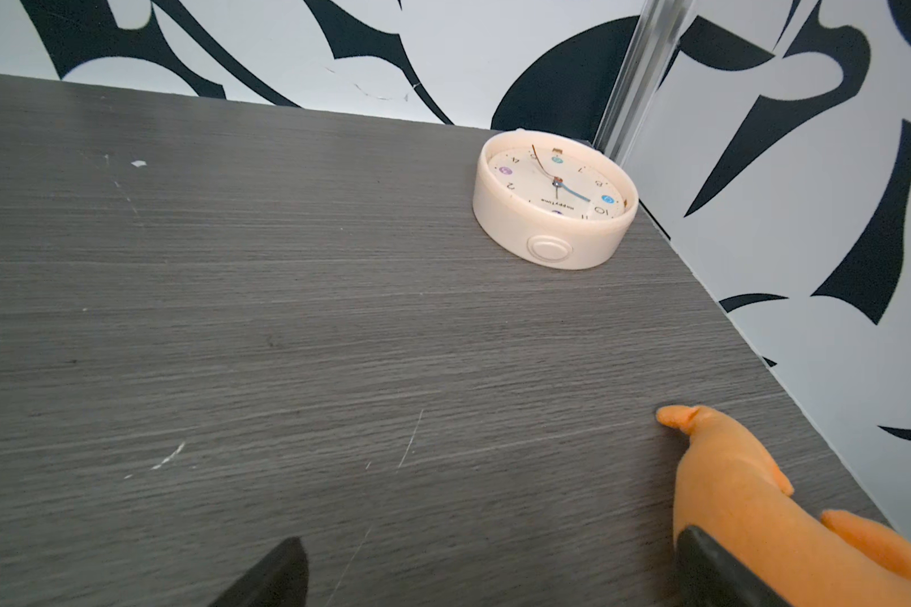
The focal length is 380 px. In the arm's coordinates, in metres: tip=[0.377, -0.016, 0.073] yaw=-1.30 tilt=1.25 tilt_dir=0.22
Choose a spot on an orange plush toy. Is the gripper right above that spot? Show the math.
Orange plush toy: at (738, 513)
Spot straight below the gripper: (480, 598)
Error right in the picture ~ 0.084 m
Error up in the picture ~ 0.019 m
Picture right, in the arm's axes = (cos(yaw), sin(yaw)) = (cos(-1.30), sin(-1.30)) = (0.267, -0.964)
Picture up, in the arm's axes = (-sin(yaw), cos(yaw)) = (0.964, 0.267)
Move = error right * picture right + error up * picture up = 0.084 * (0.267, -0.964) + 0.019 * (0.964, 0.267) = (0.041, -0.076) m
Goal = tip + move = (0.377, -0.016) + (0.041, -0.076) = (0.418, -0.092) m
Distance to move = sqrt(0.041**2 + (-0.076)**2) = 0.086 m
Lined up (within 0.02 m)? 0.086 >= 0.02, so no
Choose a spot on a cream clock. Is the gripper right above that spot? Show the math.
Cream clock: at (557, 200)
Spot straight below the gripper: (480, 598)
Error right in the picture ~ 0.039 m
Error up in the picture ~ 0.219 m
Picture right, in the arm's axes = (cos(yaw), sin(yaw)) = (cos(-1.30), sin(-1.30)) = (0.267, -0.964)
Picture up, in the arm's axes = (-sin(yaw), cos(yaw)) = (0.964, 0.267)
Move = error right * picture right + error up * picture up = 0.039 * (0.267, -0.964) + 0.219 * (0.964, 0.267) = (0.222, 0.021) m
Goal = tip + move = (0.377, -0.016) + (0.222, 0.021) = (0.599, 0.005) m
Distance to move = sqrt(0.222**2 + 0.021**2) = 0.223 m
Lined up (within 0.02 m)? 0.223 >= 0.02, so no
